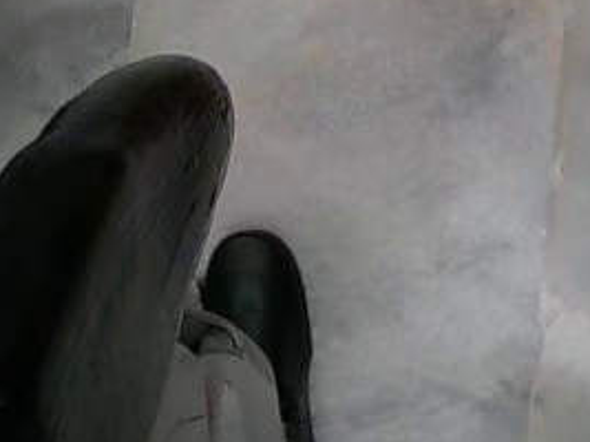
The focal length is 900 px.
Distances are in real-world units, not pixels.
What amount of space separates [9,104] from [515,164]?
36.6 centimetres

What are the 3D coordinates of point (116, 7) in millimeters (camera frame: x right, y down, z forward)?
(-128, -153, 637)

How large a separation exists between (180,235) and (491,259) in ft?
1.839

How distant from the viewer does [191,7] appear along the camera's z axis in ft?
2.068

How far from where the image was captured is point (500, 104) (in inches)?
24.21

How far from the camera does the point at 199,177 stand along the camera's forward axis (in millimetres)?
95

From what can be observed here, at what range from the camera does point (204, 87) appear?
9.7 cm

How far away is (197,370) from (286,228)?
0.921ft

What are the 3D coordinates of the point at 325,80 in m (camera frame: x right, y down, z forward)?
(0.023, -0.100, 0.627)

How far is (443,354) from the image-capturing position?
2.105 feet

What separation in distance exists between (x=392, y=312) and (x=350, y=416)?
0.260 ft

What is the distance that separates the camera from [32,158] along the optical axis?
80 mm

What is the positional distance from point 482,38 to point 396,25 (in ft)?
0.202

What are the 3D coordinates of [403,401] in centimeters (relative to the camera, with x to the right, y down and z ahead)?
(7.8, 12.5, 64.9)

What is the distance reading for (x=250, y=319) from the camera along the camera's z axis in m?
0.595

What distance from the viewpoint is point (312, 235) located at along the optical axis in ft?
2.118

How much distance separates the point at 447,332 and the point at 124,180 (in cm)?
58.6

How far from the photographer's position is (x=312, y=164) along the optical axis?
2.098ft
